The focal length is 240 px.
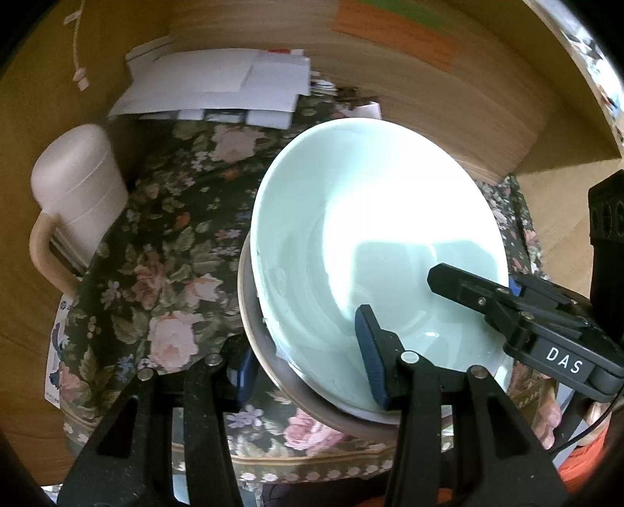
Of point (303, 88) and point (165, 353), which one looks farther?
point (303, 88)

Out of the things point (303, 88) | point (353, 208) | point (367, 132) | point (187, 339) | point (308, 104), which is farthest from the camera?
point (308, 104)

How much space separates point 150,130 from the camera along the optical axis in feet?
0.696

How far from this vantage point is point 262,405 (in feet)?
0.515

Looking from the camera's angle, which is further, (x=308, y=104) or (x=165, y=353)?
(x=308, y=104)

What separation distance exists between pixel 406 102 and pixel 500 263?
1.187ft

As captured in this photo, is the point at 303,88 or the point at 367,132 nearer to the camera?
the point at 367,132

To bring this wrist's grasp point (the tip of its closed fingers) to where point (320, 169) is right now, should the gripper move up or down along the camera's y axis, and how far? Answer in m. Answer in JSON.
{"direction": "up", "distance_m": 0.079}

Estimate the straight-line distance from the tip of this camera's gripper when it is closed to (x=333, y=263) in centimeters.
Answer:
3.1

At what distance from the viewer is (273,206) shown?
9.7cm

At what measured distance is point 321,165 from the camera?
4.80 inches

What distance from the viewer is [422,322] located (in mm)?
132

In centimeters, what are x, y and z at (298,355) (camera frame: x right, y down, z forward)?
(-0.5, 3.7, 8.0)

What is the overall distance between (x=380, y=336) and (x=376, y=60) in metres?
0.403

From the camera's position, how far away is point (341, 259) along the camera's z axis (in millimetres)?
135

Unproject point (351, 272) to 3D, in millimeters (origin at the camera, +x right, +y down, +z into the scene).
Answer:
(23, 12, 135)

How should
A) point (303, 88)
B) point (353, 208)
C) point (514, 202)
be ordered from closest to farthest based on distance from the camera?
point (353, 208) < point (303, 88) < point (514, 202)

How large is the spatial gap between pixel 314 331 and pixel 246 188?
0.742 feet

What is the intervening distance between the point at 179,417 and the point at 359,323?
0.551ft

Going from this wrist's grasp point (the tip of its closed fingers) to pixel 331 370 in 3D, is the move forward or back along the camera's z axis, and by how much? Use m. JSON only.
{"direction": "back", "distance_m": 0.045}

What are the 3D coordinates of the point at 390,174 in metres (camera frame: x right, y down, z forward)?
(0.049, -0.049, 0.141)

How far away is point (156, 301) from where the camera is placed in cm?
18.6

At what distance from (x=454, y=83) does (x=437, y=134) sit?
4.74 inches

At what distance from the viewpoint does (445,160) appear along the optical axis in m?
0.126

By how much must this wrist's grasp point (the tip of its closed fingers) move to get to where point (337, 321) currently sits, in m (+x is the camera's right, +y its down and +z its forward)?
(0.013, 0.001, -0.013)

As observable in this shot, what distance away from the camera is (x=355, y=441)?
0.155m

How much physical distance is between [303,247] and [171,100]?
7.97 inches
